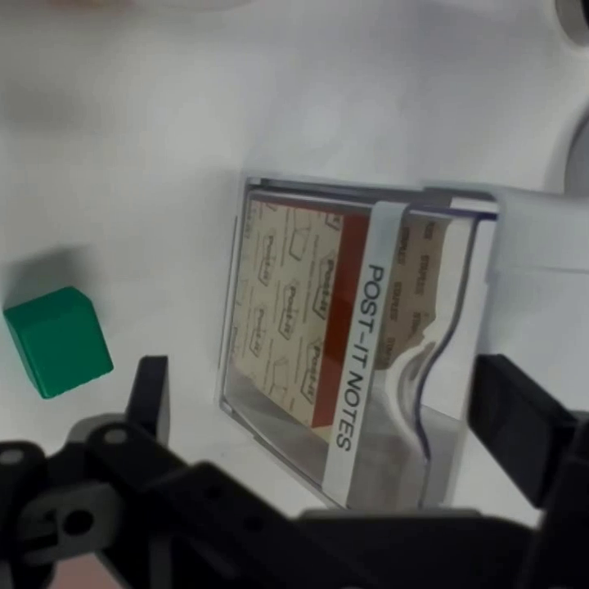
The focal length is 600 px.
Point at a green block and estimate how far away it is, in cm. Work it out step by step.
Location: (53, 324)
Edge pixels: (43, 296), (76, 386)
Apparent size = sqrt((76 - 43)^2 + (386 - 296)^2) = 96 px
Real size: about 3.8 cm
Distance = focal length * real size / apparent size = 600 * 3.8 / 96 = 23.8 cm
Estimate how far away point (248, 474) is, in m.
0.322
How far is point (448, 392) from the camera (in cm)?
16.8
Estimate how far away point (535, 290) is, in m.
0.168
